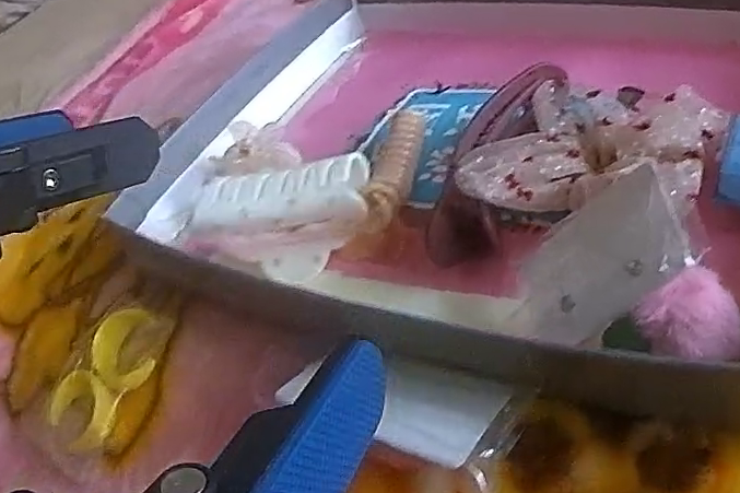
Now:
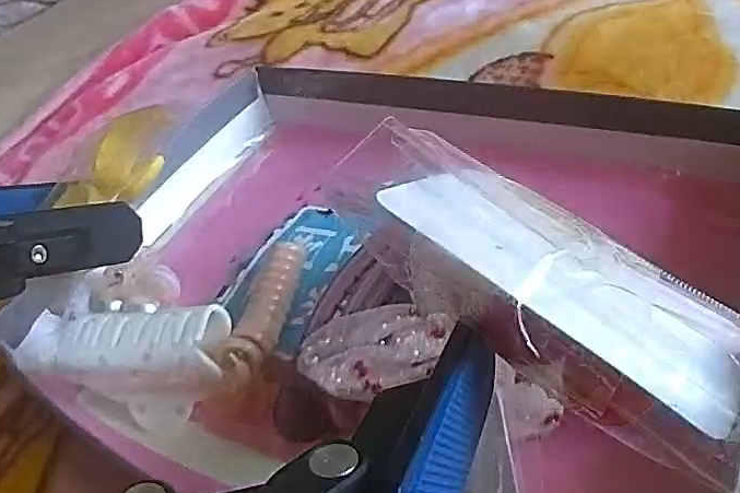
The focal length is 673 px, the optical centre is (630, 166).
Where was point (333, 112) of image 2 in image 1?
[429, 13]
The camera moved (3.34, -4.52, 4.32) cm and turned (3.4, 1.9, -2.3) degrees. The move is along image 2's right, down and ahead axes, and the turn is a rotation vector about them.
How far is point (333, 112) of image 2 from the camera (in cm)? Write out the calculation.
Match in image 1: (429, 13)
Lens distortion: too large to triangulate
Estimated depth ≈ 35.0 cm
